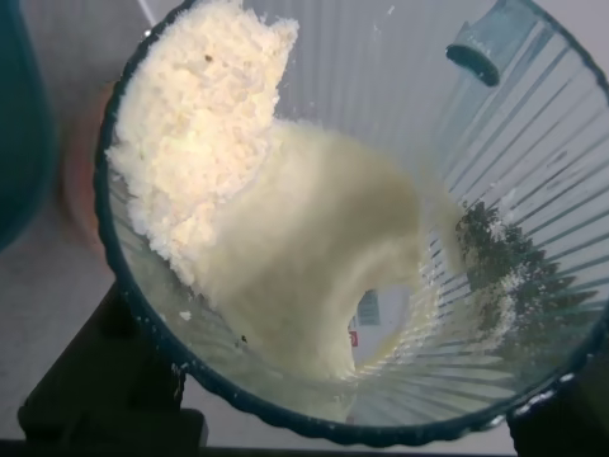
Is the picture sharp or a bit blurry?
A bit soft and blurry.
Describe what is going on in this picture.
The camera looks down into a clear, ribbed container that holds a clump of pale, crumbly material and a smoother cream-coloured layer. Dark gripper parts show near the bottom corners, and part of a teal object is visible at the left edge.
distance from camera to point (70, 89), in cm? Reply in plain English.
Point (70, 89) has a depth from the camera of 28.7 cm.
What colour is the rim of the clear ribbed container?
The rim is a dark teal green.
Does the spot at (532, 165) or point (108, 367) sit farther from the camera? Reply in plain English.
Of the spot at (532, 165) and point (108, 367), the one with the larger depth is the spot at (532, 165).
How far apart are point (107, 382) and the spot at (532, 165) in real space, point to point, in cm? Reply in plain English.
Between point (107, 382) and the spot at (532, 165), the distance is 10.0 cm.
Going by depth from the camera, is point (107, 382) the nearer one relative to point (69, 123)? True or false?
True
